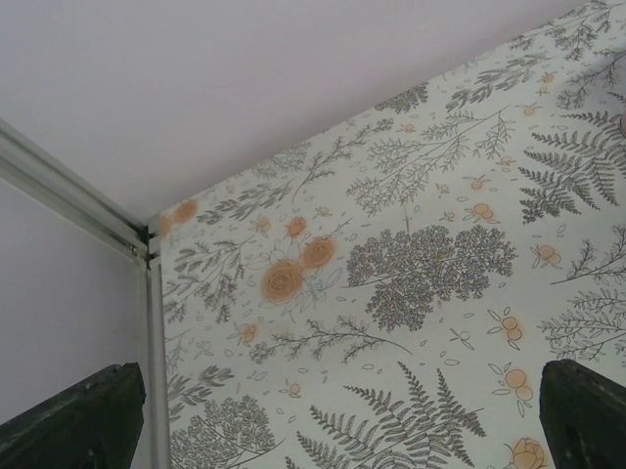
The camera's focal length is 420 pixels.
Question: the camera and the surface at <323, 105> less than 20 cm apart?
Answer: no

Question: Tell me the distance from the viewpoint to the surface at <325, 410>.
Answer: Roughly 30.3 cm.

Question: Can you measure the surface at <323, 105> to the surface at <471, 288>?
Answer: Straight line: 24.6 cm.

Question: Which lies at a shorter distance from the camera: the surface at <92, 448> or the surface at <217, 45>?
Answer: I'd say the surface at <92, 448>.

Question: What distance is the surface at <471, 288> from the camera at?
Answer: 30.7 cm or so.

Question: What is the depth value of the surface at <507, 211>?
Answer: Around 32.6 cm.

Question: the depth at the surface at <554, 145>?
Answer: Close to 33.9 cm.

